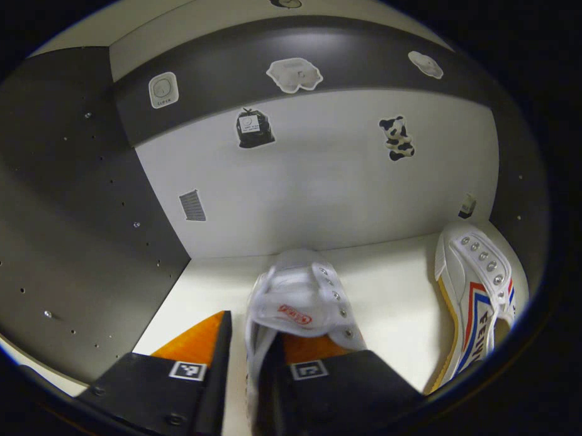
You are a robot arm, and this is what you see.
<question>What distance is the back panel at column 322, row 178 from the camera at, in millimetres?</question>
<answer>Approx. 193 mm</answer>
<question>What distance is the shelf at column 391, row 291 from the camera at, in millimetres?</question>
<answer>Approx. 177 mm</answer>
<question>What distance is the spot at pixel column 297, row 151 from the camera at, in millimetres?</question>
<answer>Approx. 177 mm</answer>
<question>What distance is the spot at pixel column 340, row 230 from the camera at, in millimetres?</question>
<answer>Approx. 231 mm</answer>
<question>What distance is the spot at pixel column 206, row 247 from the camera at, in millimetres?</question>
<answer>Approx. 257 mm</answer>
